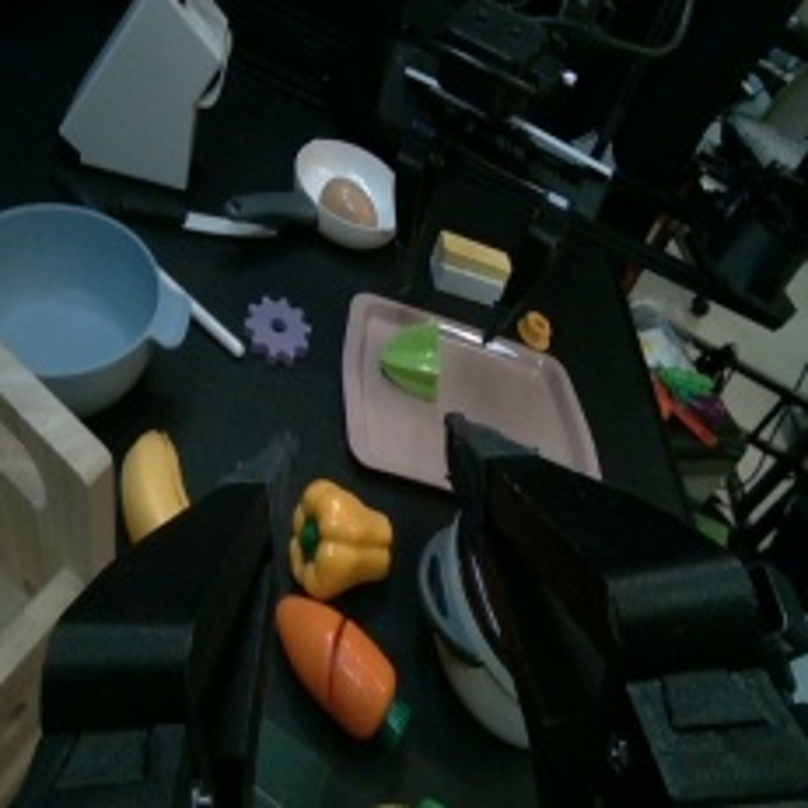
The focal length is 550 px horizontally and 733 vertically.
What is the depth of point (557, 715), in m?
0.10
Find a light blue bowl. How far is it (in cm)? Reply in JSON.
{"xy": [82, 302], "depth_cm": 36.7}
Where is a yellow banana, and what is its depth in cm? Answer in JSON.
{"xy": [152, 491], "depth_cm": 28.9}
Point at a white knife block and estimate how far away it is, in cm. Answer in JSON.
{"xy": [134, 113], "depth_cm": 43.9}
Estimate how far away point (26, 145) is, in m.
0.46
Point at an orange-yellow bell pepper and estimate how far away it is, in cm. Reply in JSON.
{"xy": [337, 543], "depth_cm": 30.4}
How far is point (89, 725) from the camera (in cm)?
6.8
